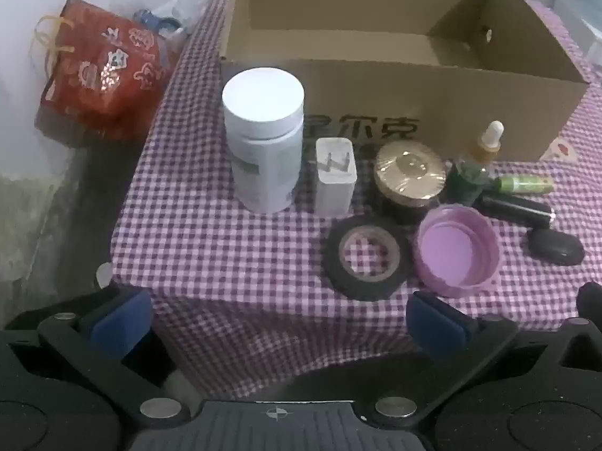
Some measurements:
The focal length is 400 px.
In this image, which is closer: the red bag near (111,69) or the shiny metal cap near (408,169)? The shiny metal cap
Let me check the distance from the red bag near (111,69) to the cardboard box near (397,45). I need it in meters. 0.577 m
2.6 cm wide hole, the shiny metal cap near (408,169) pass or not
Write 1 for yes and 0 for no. 0
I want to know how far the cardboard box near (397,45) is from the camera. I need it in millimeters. 443 mm
